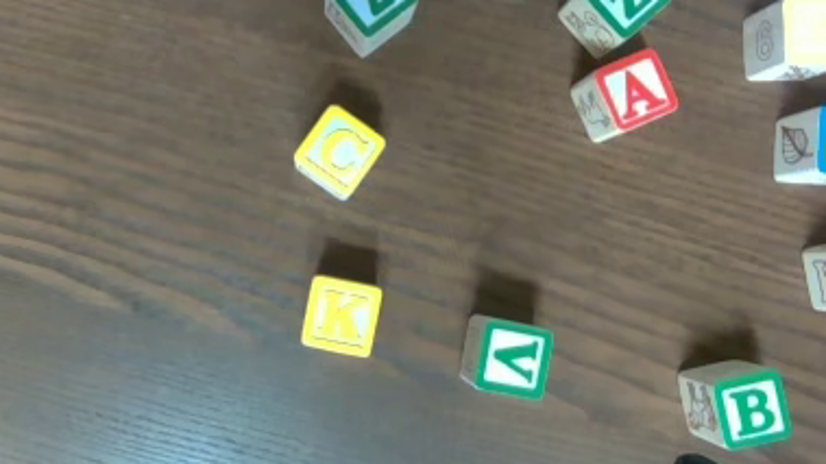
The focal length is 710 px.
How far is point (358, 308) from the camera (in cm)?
30.2
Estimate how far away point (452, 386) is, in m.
0.33
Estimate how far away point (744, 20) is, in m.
0.34
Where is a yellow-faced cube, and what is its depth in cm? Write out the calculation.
Pixel: (341, 149)
Edge pixels: (318, 182), (359, 123)
Size in pixels = √((359 − 318)² + (182 − 123)²) = 72 px
Real size ≈ 3.1 cm
Distance = focal length × real size / size in pixels = 710 × 3.1 / 72 = 30.6 cm
